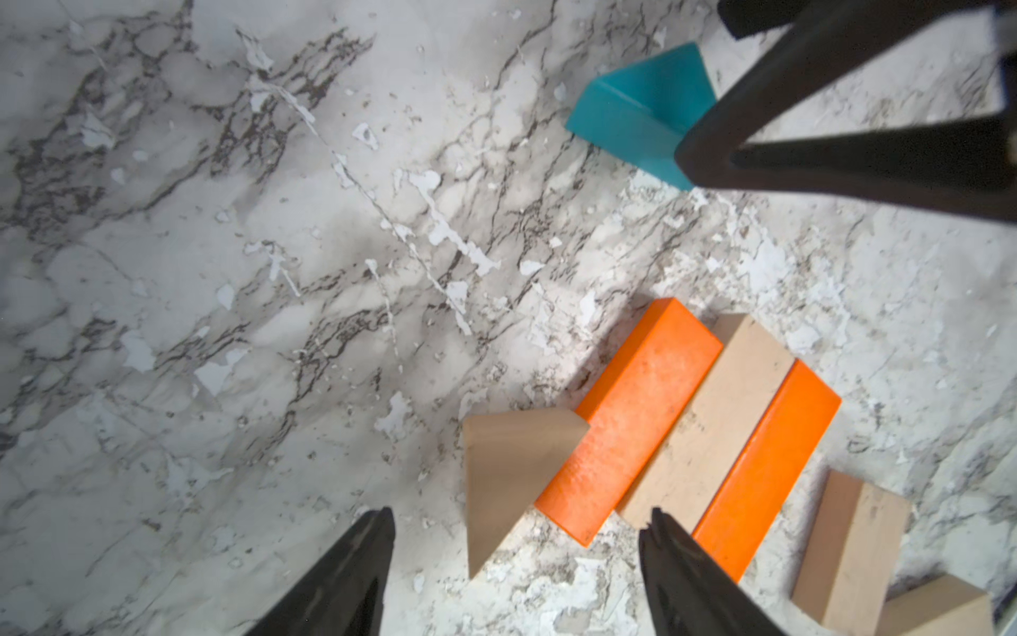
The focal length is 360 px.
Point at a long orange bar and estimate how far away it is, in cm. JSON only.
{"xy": [637, 398], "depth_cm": 13.3}
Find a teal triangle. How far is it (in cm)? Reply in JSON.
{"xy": [641, 104], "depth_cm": 11.2}
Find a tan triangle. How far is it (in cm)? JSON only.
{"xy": [517, 462], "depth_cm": 11.0}
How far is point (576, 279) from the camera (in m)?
0.14
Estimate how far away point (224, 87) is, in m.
0.12
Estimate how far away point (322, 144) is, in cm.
12.4
